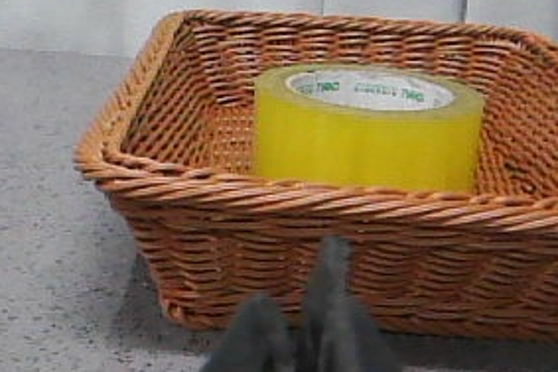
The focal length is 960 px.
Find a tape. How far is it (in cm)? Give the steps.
Pixel: (367, 126)
Edges: (254, 119), (481, 134)
Apparent size = sqrt((481 - 254)**2 + (134 - 119)**2) = 227 px
Physical size ~ 10.5 cm
Distance from the camera = focal length * physical size / apparent size = 960 * 10.5 / 227 = 44.4 cm
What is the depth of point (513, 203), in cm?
32.0
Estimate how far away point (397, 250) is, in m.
0.325
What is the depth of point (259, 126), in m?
0.456
